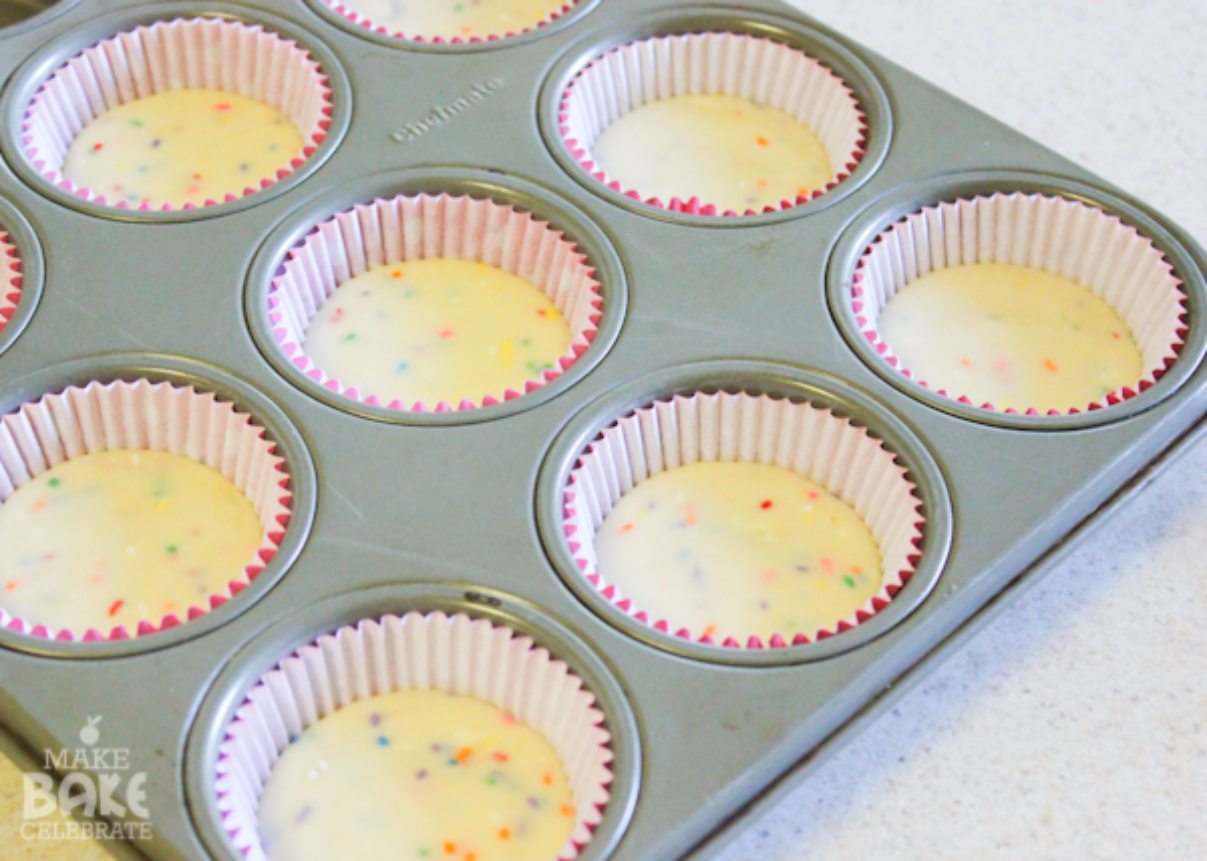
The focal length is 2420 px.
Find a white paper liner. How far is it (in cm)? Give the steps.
Position in the image: (745, 441)
Opposite edges: (576, 465), (918, 501)
Span in the image = √((918 - 576)² + (501 - 465)²) = 344 px
Actual span ≈ 6.6 cm
Depth = focal length · actual span / span in the image = 2420 · 6.6 / 344 = 46.4 cm
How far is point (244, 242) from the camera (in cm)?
48.6
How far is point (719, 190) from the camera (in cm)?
52.3
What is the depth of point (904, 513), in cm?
45.0
